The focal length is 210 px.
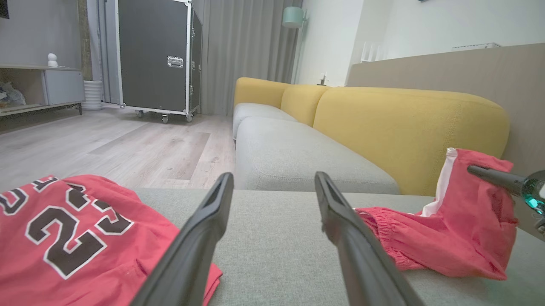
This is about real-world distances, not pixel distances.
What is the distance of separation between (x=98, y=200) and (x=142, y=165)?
4.058ft

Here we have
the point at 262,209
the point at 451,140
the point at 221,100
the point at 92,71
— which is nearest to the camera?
the point at 262,209

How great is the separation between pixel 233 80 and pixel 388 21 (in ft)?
7.675

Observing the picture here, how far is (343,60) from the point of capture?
1913 mm

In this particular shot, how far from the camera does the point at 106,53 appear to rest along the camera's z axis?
2.911 metres

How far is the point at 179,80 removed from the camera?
228.0 cm

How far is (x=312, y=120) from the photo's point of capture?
1.752 metres

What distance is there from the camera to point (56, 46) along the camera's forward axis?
2154 mm

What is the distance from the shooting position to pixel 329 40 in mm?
2214

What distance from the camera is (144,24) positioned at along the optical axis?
203.0cm

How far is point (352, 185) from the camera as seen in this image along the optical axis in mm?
689

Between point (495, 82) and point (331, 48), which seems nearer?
point (495, 82)

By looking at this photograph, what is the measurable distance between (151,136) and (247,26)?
239.3 centimetres

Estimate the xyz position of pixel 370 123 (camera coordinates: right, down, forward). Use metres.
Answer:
(0.481, -0.195, 1.019)

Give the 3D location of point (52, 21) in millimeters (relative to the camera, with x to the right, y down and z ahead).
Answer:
(-2373, -1529, 2052)

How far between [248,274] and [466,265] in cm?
26.4

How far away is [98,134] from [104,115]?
2.798ft

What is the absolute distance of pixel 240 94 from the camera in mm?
2719

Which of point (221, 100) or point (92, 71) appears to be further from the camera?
point (221, 100)

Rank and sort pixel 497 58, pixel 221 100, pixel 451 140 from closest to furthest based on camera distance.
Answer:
pixel 451 140
pixel 497 58
pixel 221 100

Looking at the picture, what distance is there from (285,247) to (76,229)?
0.781ft

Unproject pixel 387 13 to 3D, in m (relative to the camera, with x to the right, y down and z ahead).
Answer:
(0.976, -1.277, 1.720)
